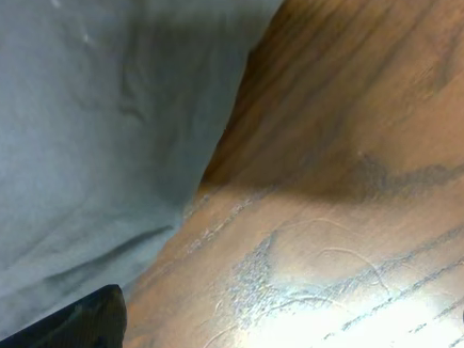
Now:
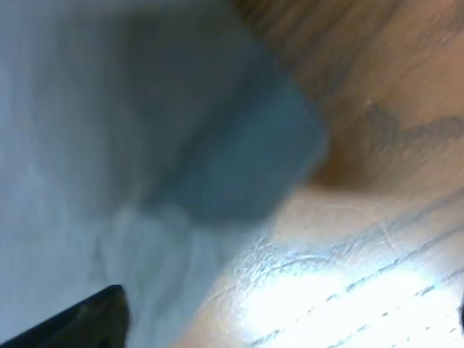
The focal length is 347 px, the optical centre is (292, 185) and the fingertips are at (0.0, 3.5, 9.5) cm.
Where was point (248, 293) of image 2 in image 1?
[249, 332]
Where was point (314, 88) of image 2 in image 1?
[308, 141]
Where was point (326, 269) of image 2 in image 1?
[323, 308]
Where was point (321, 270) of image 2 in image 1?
[318, 309]
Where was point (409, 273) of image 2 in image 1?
[402, 311]
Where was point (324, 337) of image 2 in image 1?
out of view
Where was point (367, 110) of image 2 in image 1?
[358, 160]
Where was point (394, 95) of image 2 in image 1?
[382, 146]
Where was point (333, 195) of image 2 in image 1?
[328, 239]
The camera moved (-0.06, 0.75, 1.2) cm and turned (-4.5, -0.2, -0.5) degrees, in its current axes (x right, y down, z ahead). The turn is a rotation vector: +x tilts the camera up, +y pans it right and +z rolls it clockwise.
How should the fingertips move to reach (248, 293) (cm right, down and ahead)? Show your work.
In image 1: (249, 332)
Lens distortion: small
Corrected for the turn = (249, 332) rotated by (4.5, 0.2, 0.5) degrees = (250, 300)
Parallax in y = 300 - 293 = 7 px, too small to triangulate
Depth by eye: about 15.6 cm
Right of the camera = (x - centre x) * depth / focal length = (248 - 292) * 15.6 / 347 = -2.0 cm
Down from the camera = (y - centre y) * depth / focal length = (293 - 185) * 15.6 / 347 = 4.9 cm
From the fingertips = (right, down, depth) - fingertips = (-2.0, 4.9, 15.6) - (0.0, 3.5, 9.5) = (-2.0, 1.4, 6.1) cm
If I closed now, would that point be between the fingertips? no
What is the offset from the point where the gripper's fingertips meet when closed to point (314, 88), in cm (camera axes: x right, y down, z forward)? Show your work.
In image 1: (308, 141)
Lens distortion: small
Corrected for the turn = (308, 141) rotated by (4.5, 0.2, 0.5) degrees = (310, 113)
Parallax in y = 113 - 88 = 25 px
Pixels from centre = 113 - 185 = -72 px
Depth = (focal length * move down - pixels from centre * move ahead) / parallax = (347 * 0.75 - (-72) * 1.2) / 25 = (260.25 - (-86.4)) / 25 = 346.65 / 25 = 13.9 cm
Right of the camera = (x - centre x) * depth / focal length = (314 - 292) * 13.9 / 347 = 0.9 cm
Down from the camera = (y - centre y) * depth / focal length = (88 - 185) * 13.9 / 347 = -3.9 cm
From the fingertips = (right, down, depth) - fingertips = (0.9, -3.9, 13.9) - (0.0, 3.5, 9.5) = (0.9, -7.4, 4.4) cm
If I closed now, would that point be between the fingertips? no
